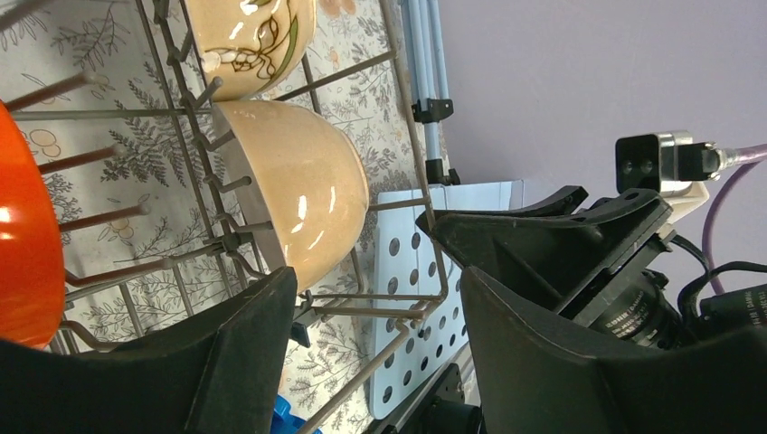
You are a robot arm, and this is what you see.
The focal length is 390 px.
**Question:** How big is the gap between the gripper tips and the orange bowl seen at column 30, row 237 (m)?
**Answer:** About 0.11 m from the orange bowl seen at column 30, row 237.

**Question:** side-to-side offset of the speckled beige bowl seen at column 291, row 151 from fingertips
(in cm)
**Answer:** 4 cm left to line up with the speckled beige bowl seen at column 291, row 151.

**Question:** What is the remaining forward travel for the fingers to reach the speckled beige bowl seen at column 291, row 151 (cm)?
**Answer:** Something like 6 cm.

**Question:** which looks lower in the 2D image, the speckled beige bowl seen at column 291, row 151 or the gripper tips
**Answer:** The gripper tips are lower in the 2D image.

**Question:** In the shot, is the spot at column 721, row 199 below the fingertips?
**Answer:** No.

